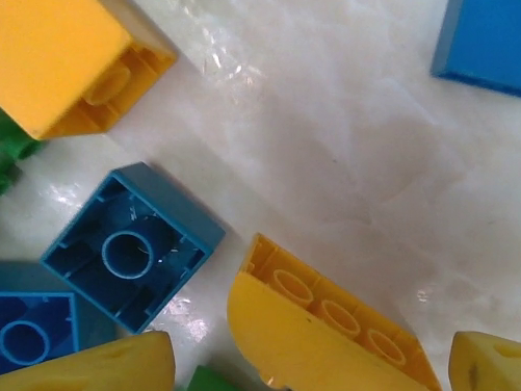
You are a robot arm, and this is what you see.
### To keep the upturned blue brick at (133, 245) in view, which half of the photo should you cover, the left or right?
Right

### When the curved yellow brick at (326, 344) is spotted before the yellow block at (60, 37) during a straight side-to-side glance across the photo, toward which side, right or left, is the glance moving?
Left

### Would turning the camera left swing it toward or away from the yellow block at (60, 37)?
Toward

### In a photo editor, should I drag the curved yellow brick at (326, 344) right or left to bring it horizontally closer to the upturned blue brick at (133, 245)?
Left

